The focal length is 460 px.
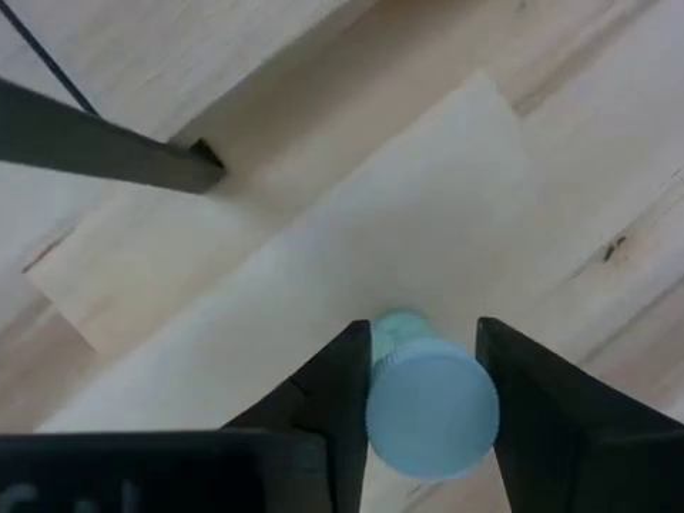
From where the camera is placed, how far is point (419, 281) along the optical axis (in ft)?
0.48

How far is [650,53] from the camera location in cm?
14.1

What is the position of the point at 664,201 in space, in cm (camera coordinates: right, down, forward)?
(10.7, -1.8, 14.4)

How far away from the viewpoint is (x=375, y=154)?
14.3 centimetres

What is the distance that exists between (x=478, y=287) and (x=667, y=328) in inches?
2.70

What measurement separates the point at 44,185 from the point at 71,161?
3.46 inches

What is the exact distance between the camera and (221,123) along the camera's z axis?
0.14 metres

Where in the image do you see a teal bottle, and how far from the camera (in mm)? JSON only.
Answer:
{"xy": [429, 406], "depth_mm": 85}

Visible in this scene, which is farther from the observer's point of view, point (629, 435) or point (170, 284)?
point (170, 284)

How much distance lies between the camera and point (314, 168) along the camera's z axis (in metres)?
0.14

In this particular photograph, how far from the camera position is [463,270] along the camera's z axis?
0.15 meters

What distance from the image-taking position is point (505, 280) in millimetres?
146

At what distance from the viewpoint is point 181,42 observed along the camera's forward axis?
9.7cm

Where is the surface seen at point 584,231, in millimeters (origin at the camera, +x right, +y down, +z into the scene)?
(80, -8, 145)

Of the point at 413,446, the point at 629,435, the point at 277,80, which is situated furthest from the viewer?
the point at 277,80

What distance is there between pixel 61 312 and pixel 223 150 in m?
0.07

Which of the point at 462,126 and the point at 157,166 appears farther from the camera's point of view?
the point at 462,126

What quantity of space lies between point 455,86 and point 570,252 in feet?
0.21
